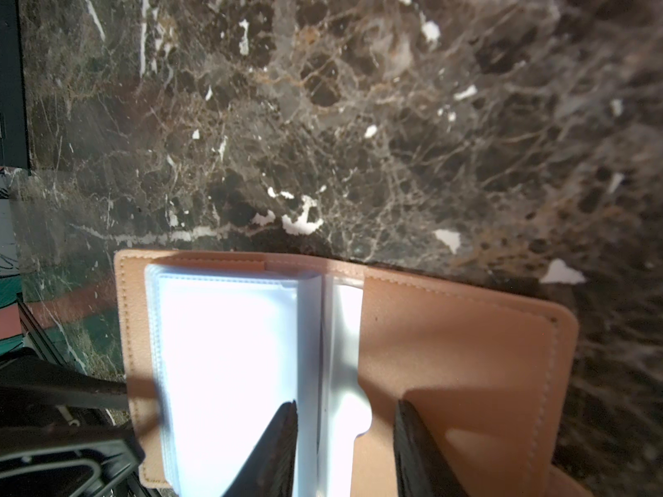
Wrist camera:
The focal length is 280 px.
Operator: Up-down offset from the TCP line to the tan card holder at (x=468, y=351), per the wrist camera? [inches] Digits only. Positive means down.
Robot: -1.1
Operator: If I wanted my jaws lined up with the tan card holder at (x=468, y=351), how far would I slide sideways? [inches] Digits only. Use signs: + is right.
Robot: 1.4
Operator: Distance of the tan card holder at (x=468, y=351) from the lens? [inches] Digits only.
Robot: 3.2
